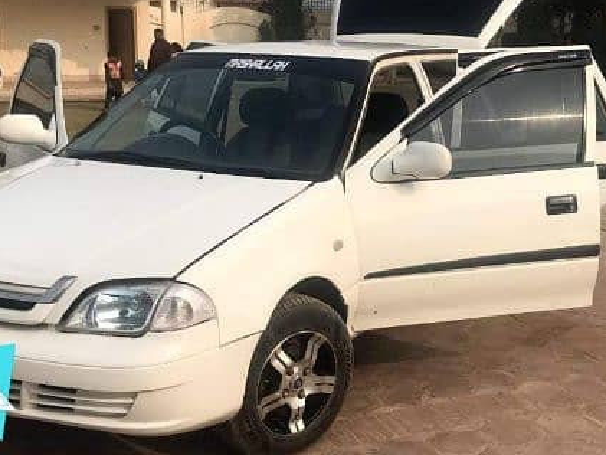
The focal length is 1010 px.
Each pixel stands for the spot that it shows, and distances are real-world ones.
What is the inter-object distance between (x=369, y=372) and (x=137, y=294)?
1903 millimetres

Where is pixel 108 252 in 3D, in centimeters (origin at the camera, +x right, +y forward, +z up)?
(-70, 365, -9)

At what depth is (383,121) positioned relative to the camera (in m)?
4.64

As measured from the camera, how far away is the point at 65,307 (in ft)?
11.6

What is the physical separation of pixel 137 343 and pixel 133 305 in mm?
138

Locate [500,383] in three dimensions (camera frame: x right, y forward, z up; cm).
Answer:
(99, 501, -78)

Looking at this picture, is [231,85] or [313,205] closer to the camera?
[313,205]

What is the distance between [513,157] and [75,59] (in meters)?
26.0

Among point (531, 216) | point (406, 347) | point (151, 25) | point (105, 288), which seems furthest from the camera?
point (151, 25)

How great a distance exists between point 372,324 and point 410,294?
0.22 metres

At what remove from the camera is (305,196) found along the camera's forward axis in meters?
4.09

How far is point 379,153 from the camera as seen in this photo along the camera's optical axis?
443cm

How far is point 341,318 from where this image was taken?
13.9 ft

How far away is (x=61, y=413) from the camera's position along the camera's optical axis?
3557mm

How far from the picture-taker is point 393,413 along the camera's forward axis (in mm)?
4604

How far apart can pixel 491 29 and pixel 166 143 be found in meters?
1.92

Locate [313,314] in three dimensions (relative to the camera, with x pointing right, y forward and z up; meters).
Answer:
(0.04, 3.99, -0.34)

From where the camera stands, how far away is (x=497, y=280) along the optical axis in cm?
464

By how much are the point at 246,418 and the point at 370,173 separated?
1.20 metres

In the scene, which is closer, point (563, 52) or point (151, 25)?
point (563, 52)

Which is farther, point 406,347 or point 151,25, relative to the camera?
point 151,25

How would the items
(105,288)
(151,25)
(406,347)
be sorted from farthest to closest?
(151,25) → (406,347) → (105,288)

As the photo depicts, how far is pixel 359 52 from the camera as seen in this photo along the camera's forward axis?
16.0 feet
